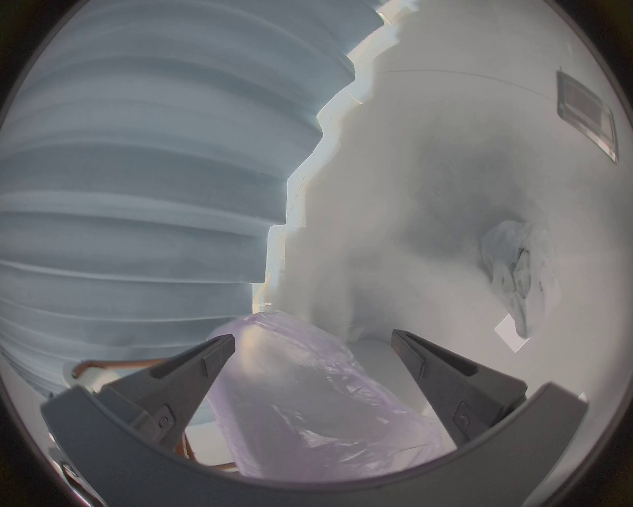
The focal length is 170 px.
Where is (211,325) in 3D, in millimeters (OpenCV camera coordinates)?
(-437, 299, 603)

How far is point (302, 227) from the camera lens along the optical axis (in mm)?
447

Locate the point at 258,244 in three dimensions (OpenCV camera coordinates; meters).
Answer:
(-0.185, -0.031, 0.530)

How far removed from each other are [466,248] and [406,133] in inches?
7.72

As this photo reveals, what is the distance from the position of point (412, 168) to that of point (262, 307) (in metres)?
0.656

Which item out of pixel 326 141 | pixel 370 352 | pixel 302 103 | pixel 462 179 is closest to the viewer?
pixel 462 179

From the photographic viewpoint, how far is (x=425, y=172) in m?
0.200

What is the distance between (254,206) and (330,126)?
274mm

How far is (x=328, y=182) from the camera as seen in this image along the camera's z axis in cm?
36.8

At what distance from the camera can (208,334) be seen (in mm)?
590

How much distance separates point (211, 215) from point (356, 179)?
13.49 inches

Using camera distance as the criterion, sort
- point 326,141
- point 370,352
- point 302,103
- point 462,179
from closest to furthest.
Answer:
point 462,179
point 370,352
point 302,103
point 326,141

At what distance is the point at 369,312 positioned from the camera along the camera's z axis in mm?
274

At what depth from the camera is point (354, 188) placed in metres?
0.307

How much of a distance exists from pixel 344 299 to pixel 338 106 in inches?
17.26

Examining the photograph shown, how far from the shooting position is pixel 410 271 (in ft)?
0.734

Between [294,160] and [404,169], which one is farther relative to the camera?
[294,160]

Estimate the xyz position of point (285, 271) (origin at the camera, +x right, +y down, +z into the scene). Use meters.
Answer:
(-0.093, 0.053, 0.506)

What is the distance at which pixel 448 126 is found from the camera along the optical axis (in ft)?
0.535

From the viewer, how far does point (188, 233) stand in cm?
39.7

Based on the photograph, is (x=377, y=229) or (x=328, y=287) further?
(x=328, y=287)

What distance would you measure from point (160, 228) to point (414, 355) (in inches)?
21.62

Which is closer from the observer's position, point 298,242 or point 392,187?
point 392,187
